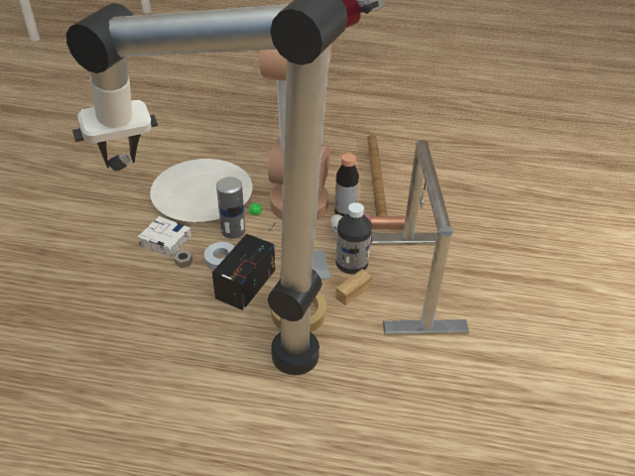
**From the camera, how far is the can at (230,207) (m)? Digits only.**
1.36

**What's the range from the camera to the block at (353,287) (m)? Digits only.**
1.29

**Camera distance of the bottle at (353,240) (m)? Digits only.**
1.29

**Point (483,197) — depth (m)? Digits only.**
1.55

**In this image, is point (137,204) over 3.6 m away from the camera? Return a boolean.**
False

